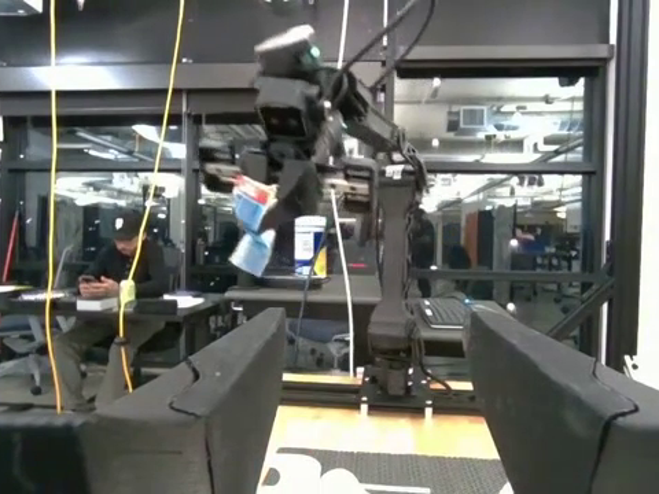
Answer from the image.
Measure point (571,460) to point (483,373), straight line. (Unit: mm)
About 29 mm.
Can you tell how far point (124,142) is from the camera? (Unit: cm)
About 294.2 cm.
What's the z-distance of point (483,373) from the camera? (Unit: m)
About 0.092 m.
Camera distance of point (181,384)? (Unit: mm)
About 67 mm.
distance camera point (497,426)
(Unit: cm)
About 8.6 cm.
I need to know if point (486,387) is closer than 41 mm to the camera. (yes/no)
No.
